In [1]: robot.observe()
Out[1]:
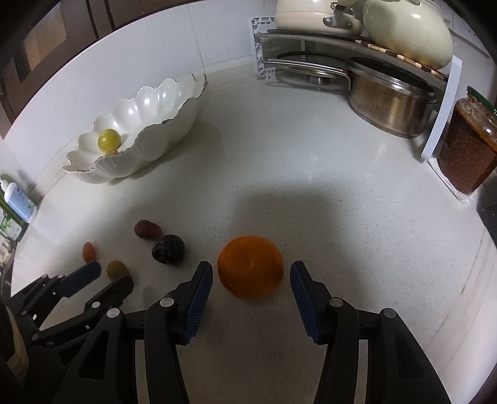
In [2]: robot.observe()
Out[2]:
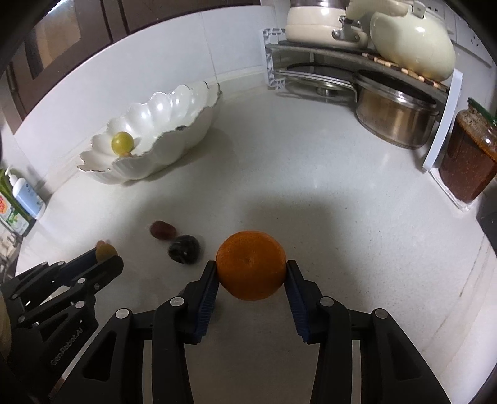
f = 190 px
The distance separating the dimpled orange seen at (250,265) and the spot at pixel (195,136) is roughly 19.7 cm.
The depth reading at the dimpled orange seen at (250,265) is 10.2 cm.
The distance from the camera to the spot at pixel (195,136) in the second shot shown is 23.1 cm.
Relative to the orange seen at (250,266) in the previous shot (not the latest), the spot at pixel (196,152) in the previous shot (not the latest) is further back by 12.6 cm.
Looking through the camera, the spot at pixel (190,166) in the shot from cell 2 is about 25.3 cm away.
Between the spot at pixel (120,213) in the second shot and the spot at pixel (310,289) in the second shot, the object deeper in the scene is the spot at pixel (120,213) in the second shot.
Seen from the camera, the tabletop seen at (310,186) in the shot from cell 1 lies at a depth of 18.2 cm.
